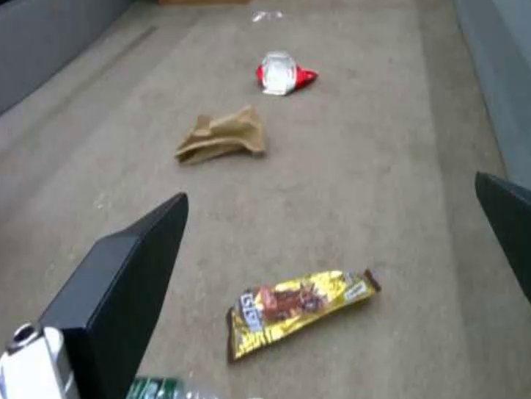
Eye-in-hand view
Tell me the width of the gold snack wrapper at x=268, y=313 in the real world. Tell me briefly. For the gold snack wrapper at x=268, y=313, the width is 63 millimeters.
What's the physical length of the gold snack wrapper at x=268, y=313? Tell me briefly. The actual length of the gold snack wrapper at x=268, y=313 is close to 179 millimeters.
